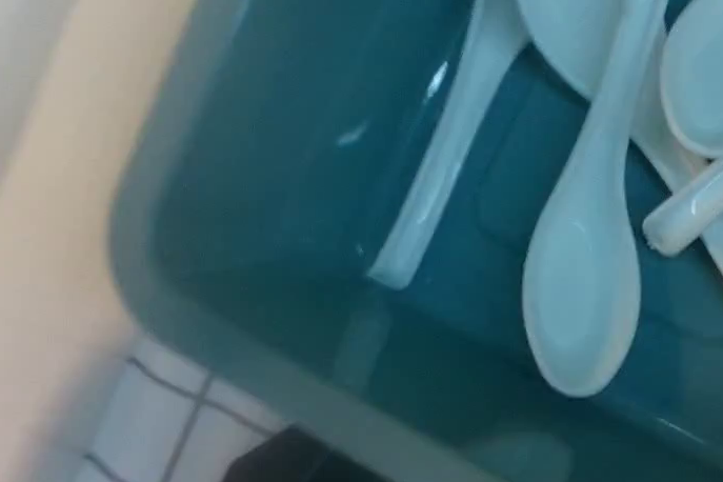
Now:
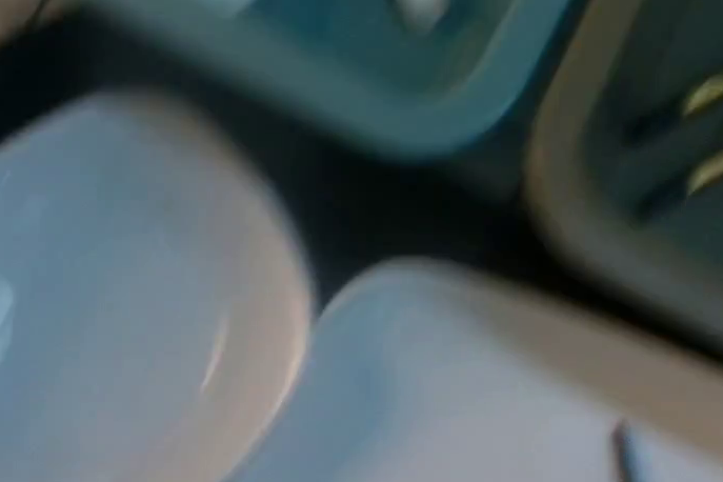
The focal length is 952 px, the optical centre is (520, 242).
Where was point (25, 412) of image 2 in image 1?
out of view
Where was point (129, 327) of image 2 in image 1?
out of view
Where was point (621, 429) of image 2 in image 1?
out of view
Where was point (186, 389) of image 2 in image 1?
out of view
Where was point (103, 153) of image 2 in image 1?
out of view
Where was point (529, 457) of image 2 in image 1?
out of view
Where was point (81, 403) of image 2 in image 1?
out of view
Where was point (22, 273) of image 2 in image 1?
out of view
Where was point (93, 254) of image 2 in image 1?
out of view
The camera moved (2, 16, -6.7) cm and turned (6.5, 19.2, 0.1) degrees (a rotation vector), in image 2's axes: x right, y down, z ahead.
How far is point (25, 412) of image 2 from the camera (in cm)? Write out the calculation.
Same point in image 1: out of view, so can't triangulate
Depth by eye ≈ 30.3 cm
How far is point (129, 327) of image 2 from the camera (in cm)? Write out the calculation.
Same point in image 1: out of view, so can't triangulate
Depth by eye ≈ 31.9 cm
